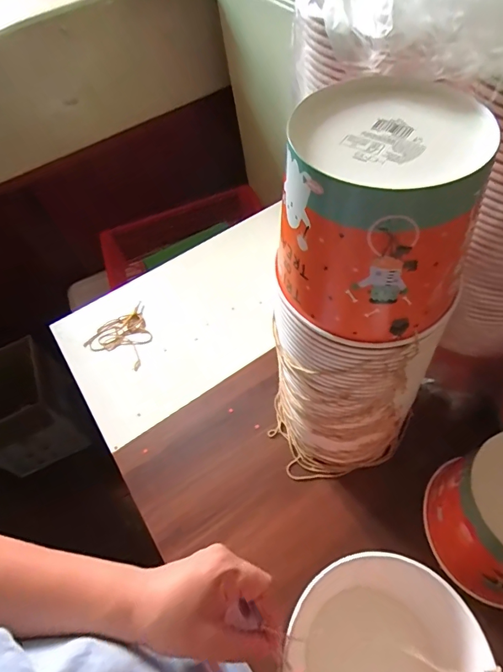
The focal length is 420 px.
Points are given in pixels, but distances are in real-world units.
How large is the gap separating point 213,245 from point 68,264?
0.574m

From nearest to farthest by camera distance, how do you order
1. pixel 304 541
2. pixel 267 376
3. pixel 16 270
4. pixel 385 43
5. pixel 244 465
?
1. pixel 385 43
2. pixel 304 541
3. pixel 244 465
4. pixel 267 376
5. pixel 16 270

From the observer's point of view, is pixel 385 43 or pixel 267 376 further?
pixel 267 376

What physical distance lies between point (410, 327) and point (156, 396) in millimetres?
436

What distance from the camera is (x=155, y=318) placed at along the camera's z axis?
72.9cm

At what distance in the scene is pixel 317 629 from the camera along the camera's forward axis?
45.6 centimetres

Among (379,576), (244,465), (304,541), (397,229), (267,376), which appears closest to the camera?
(397,229)

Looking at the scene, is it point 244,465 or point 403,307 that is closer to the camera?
point 403,307

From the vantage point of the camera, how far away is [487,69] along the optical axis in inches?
10.95

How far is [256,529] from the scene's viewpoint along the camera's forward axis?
21.14 inches

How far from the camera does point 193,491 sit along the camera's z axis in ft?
1.867

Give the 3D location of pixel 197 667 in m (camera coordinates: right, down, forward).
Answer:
(-0.044, 0.272, 0.361)

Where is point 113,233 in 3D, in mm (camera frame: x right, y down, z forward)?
(-372, -279, 1152)

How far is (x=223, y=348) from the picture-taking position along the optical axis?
69.6 cm

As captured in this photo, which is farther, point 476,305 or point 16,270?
point 16,270

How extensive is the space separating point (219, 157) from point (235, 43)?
290 millimetres

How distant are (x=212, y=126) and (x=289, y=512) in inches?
39.55

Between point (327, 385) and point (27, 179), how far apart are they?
2.870ft

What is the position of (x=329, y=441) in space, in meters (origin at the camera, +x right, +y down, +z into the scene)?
(0.093, 0.125, 0.507)

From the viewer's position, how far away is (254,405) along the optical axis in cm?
62.2

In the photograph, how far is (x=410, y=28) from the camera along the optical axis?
28.9 cm

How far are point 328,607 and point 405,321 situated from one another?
33.9cm

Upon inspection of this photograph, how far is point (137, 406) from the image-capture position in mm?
644
